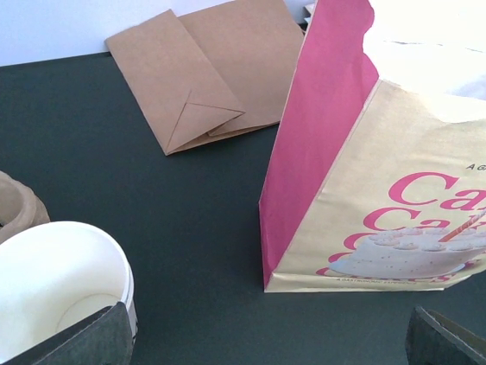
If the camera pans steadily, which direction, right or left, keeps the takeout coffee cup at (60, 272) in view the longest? left
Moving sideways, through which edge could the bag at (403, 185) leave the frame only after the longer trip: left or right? left
